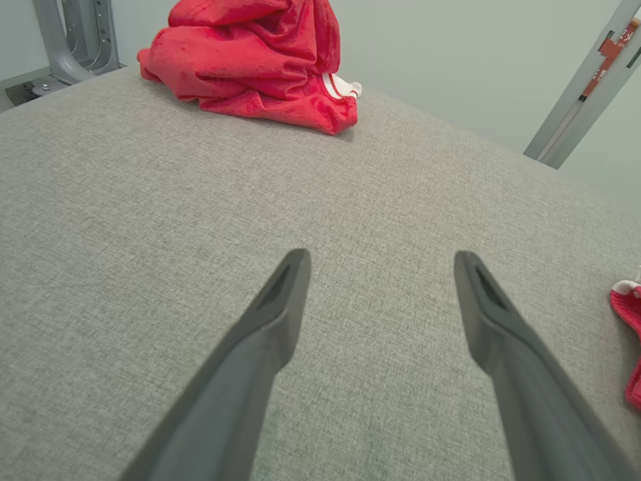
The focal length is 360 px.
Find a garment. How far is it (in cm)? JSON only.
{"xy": [242, 56], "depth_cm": 27.4}
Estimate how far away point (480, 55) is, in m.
0.663
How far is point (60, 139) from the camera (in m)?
0.232
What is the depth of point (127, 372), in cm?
15.3
